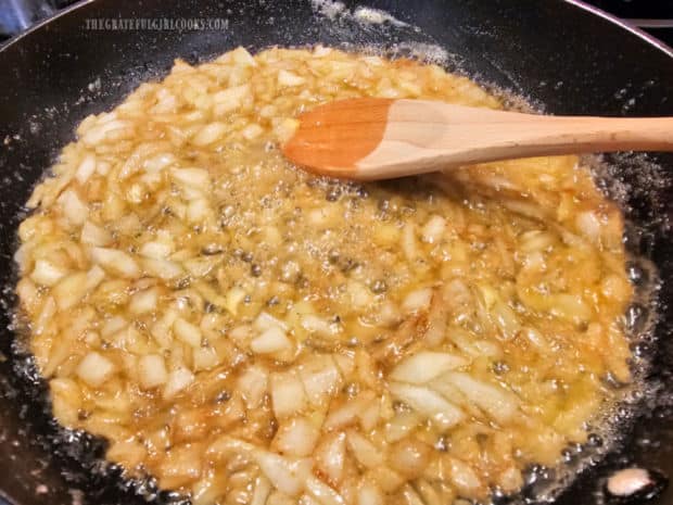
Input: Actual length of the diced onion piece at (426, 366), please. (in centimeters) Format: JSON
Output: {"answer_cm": 2.5}
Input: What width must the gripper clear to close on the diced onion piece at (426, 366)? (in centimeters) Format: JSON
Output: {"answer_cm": 1.0}
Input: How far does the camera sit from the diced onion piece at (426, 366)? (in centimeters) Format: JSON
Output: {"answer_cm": 30.0}
